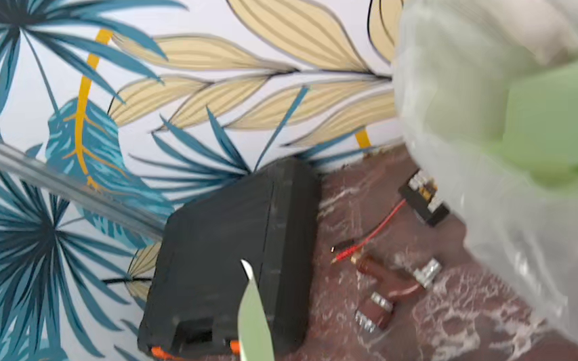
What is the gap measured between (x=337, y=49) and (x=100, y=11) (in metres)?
0.295

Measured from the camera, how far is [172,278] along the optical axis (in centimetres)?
79.8

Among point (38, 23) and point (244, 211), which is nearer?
point (38, 23)

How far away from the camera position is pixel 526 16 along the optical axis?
294mm

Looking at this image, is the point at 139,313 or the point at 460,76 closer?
the point at 460,76

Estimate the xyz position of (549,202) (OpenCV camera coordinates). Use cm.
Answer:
(10.3, 0.9, 19.1)

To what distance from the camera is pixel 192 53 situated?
0.606 m

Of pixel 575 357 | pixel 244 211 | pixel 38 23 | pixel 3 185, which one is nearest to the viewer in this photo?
pixel 575 357

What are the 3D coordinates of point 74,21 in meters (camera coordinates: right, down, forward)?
(-0.276, -0.187, 0.583)

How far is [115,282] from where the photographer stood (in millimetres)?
898

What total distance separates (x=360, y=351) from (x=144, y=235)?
23.15 inches

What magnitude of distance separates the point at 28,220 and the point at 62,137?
0.169 meters

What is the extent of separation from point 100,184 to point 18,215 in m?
0.157

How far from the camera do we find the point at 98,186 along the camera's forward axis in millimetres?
890

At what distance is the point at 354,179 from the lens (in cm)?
70.0

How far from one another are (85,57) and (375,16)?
0.387 meters

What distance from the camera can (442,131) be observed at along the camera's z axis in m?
0.250

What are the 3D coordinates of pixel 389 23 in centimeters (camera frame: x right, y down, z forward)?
(11.1, -16.2, 54.7)

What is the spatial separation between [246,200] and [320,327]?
22.8 centimetres

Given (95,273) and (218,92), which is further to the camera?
(95,273)

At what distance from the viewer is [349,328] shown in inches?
22.83

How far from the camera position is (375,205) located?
64.5cm

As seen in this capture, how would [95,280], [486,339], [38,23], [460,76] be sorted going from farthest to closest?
[95,280], [38,23], [486,339], [460,76]
